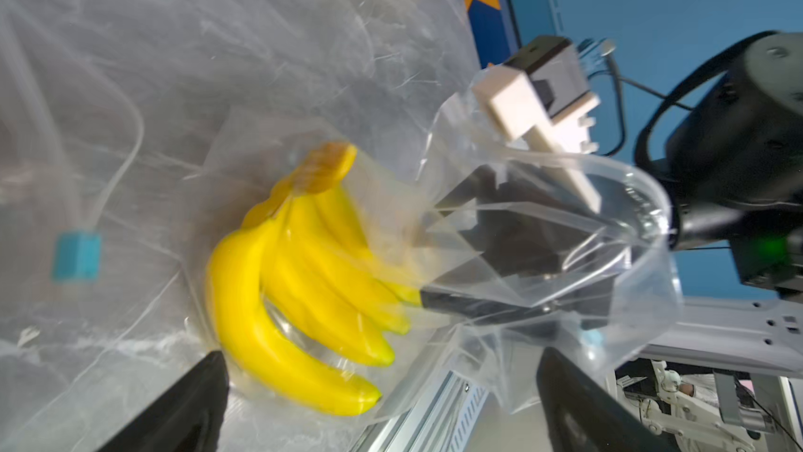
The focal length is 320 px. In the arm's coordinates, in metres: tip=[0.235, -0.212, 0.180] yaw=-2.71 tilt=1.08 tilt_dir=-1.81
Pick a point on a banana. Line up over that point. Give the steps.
Banana: at (315, 308)
Where the gripper would land: (183, 327)
Offset right in the picture ≈ 0.070 m
Offset up in the picture ≈ 0.009 m
Picture right, in the arm's axes = (cos(yaw), sin(yaw)) = (cos(-2.71), sin(-2.71)) = (-0.908, -0.418)
Picture up, in the arm's axes = (-sin(yaw), cos(yaw)) = (0.418, -0.908)
Move = offset right × picture right + offset up × picture up = 0.070 × (-0.908, -0.418) + 0.009 × (0.418, -0.908) = (-0.060, -0.037) m
Goal = tip + move = (0.235, -0.212) + (-0.060, -0.037) = (0.175, -0.249) m
Distance to move = √((-0.060)² + (-0.037)²) = 0.070 m
Lined up before the move (within 0.02 m)? 0.070 ≥ 0.02, so no
